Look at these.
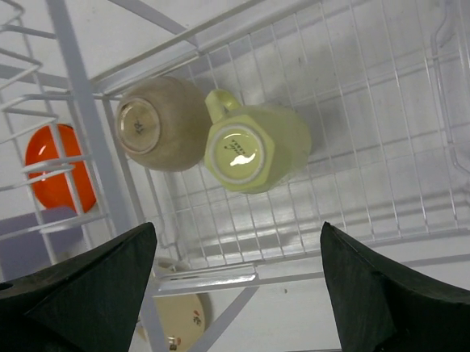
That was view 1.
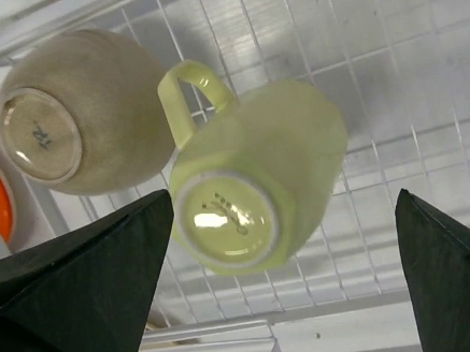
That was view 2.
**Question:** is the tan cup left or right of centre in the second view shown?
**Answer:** Left

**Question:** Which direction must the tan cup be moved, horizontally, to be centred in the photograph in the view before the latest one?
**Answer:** Right

